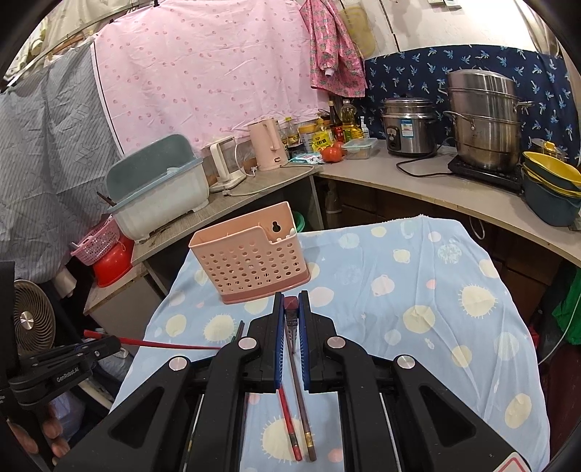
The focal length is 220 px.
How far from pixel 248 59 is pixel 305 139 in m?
0.56

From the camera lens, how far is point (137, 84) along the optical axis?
622 mm

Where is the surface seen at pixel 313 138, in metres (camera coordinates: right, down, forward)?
(0.107, -0.539, 1.058)

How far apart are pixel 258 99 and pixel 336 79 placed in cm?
47.7

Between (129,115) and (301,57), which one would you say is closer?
(129,115)

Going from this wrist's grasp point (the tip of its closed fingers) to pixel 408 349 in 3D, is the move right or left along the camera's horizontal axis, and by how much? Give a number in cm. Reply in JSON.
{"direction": "right", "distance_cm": 15.5}

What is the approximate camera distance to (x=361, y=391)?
5.4cm

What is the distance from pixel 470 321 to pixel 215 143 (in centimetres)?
99.8

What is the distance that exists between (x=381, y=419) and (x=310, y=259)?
42.6 cm

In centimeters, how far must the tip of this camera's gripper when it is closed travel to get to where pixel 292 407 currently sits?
20.1

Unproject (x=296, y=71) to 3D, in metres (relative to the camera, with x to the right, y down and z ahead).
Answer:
(0.027, -1.010, 1.037)

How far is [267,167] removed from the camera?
3.342 ft

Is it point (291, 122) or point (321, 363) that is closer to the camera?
point (321, 363)

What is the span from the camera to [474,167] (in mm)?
519

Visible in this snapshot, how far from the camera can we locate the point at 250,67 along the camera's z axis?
88.4cm

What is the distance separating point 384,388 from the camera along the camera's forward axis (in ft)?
0.21

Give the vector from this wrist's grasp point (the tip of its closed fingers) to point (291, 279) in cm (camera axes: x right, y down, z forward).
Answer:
(-0.2, 3.0, 29.0)

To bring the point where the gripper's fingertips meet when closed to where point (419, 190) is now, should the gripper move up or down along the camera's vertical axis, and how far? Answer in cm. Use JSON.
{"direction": "up", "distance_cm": 19.1}

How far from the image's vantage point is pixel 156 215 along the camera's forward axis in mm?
696

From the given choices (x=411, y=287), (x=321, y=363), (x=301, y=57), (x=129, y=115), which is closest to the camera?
(x=321, y=363)

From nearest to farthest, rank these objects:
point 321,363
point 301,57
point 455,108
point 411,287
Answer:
point 321,363 → point 411,287 → point 455,108 → point 301,57

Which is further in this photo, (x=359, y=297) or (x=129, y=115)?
(x=129, y=115)

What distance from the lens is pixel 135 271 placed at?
696 millimetres

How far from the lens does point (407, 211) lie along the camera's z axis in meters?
0.73

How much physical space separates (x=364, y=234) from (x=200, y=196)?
0.60 metres

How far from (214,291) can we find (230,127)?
33.57 inches

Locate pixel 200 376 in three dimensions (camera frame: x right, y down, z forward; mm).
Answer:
(-33, 47, 65)
